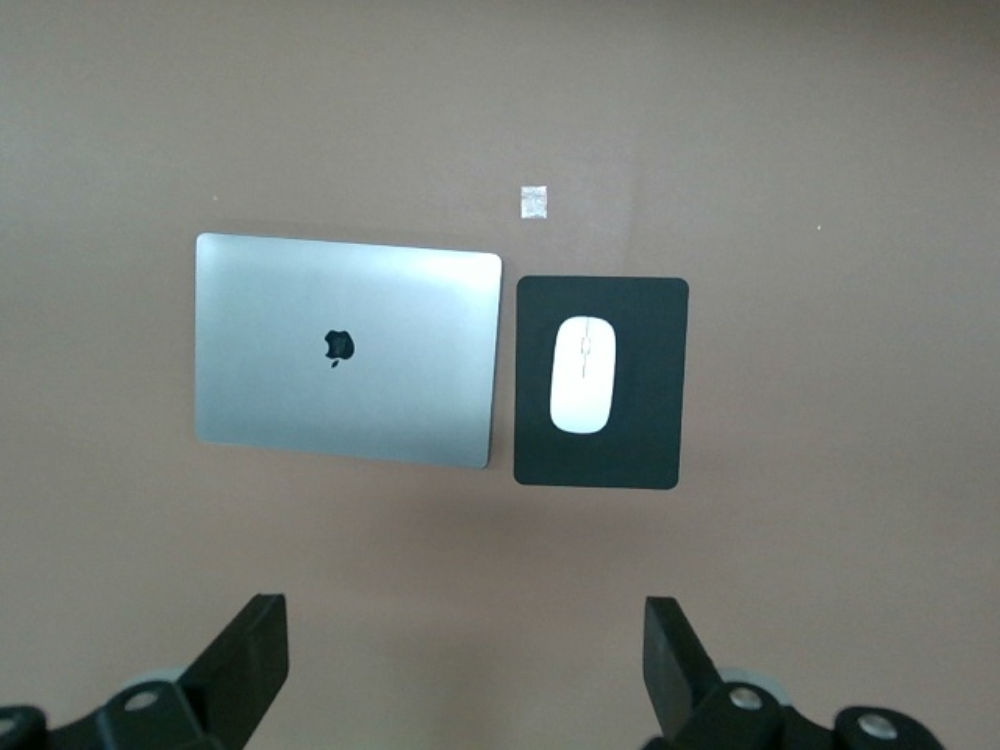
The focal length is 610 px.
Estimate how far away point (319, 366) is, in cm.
60.4
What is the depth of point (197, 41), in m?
0.579
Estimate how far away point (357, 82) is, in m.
0.572
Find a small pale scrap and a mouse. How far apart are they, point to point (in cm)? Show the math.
Small pale scrap: at (535, 202), depth ≈ 57.5 cm
Mouse: at (582, 377), depth ≈ 59.2 cm
Gap across the image ≈ 17.2 cm
Depth gap = 59.2 - 57.5 = 1.7 cm
Straight-line distance = sqrt(gap across the image^2 + depth gap^2) = sqrt(17.2^2 + 1.7^2) = 17.3 cm
